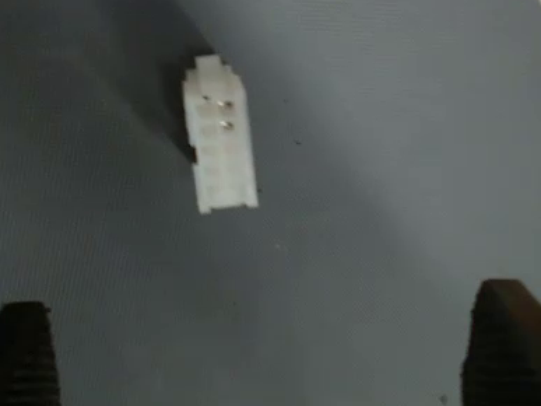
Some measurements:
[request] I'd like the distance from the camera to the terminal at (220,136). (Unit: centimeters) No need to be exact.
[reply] 17
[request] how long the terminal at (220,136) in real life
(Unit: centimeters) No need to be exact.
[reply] 3
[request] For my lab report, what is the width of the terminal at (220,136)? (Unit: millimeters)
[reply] 12
